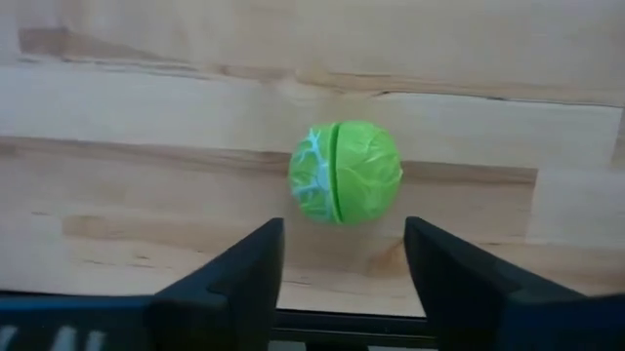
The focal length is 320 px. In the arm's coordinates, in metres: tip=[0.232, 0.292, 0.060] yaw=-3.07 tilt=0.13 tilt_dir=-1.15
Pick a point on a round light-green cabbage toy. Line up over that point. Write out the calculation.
Round light-green cabbage toy: pixel (344, 167)
Where the gripper would land: (346, 204)
Offset right in the image ≈ -0.002 m
Offset up in the image ≈ 0.016 m
Image right, in the arm's axes = (cos(yaw), sin(yaw)) = (cos(-3.07), sin(-3.07)) = (-0.997, -0.072)
Image up, in the arm's axes = (-sin(yaw), cos(yaw)) = (0.072, -0.997)
Move = offset right * image right + offset up * image up = -0.002 * (-0.997, -0.072) + 0.016 * (0.072, -0.997) = (0.003, -0.016) m
New position = tip + move = (0.232, 0.292) + (0.003, -0.016) = (0.235, 0.276) m
Length of the move = sqrt(0.003^2 + (-0.016)^2) = 0.016 m
Already lined up (within 0.02 m)? 0.016 < 0.02, so yes
